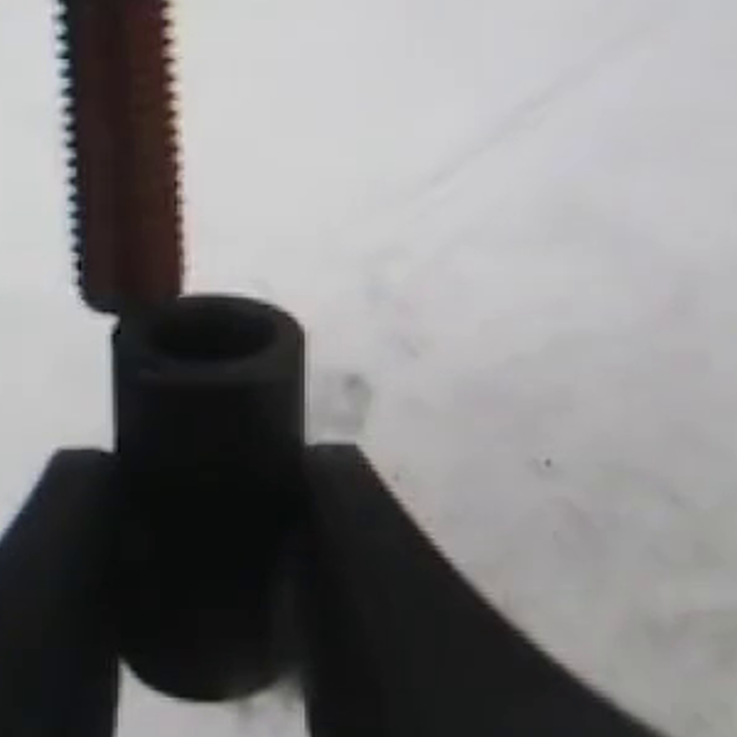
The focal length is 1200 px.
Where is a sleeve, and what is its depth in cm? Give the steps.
Pixel: (202, 526)
Opposite edges: (205, 701), (213, 296)
Size in pixels = √((213 - 205)² + (701 - 296)²) = 405 px
Actual size ≈ 3.6 cm
Distance from the camera = focal length × actual size / size in pixels = 1200 × 3.6 / 405 = 10.7 cm
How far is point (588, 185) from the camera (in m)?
0.389
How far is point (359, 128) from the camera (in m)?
0.466
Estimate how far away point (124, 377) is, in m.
0.105
